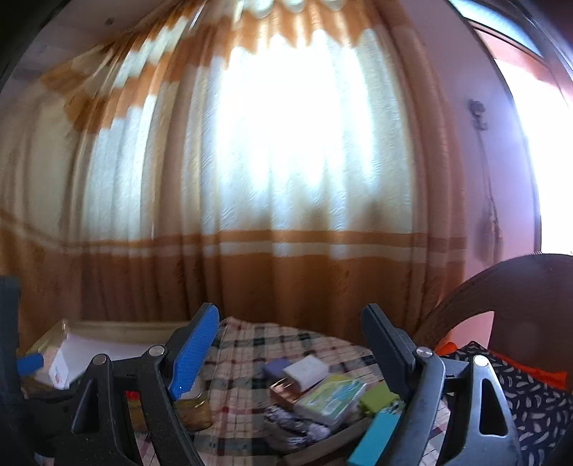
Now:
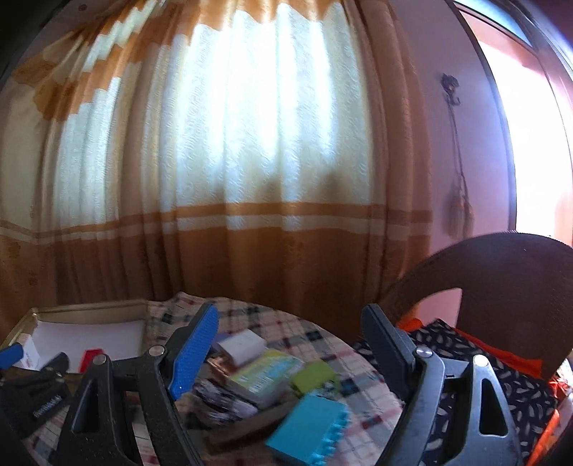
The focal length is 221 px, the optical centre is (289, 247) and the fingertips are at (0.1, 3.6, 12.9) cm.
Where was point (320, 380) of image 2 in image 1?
[389, 399]
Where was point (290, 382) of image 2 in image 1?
[359, 403]
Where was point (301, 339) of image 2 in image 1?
[357, 363]
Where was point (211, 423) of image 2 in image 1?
[286, 448]
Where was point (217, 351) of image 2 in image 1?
[278, 376]
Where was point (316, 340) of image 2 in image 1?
[372, 364]
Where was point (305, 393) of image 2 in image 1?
[377, 412]
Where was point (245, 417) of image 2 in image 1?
[321, 439]
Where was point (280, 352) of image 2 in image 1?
[341, 376]
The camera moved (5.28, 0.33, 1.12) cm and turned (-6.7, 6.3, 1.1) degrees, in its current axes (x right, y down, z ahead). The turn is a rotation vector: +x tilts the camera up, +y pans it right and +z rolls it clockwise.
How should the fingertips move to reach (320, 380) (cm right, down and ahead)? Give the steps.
Same point in image 1: (389, 399)
Lens distortion: too large to triangulate
Depth by eye ~ 18.0 cm
Right of the camera ~ 3.0 cm
Down from the camera ~ 12.6 cm
From the fingertips = (right, down, depth) - fingertips = (3.0, 12.6, 18.0) - (0.1, 3.6, 12.9) = (2.9, 9.0, 5.1) cm
If I closed now, would that point be between the fingertips? no
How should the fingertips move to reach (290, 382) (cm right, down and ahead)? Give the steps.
Same point in image 1: (359, 403)
Lens distortion: too large to triangulate
Depth by eye ~ 19.1 cm
Right of the camera ~ 0.1 cm
Down from the camera ~ 13.6 cm
From the fingertips = (right, down, depth) - fingertips = (0.1, 13.6, 19.1) - (0.1, 3.6, 12.9) = (0.0, 10.0, 6.2) cm
If I closed now, would that point be between the fingertips? no
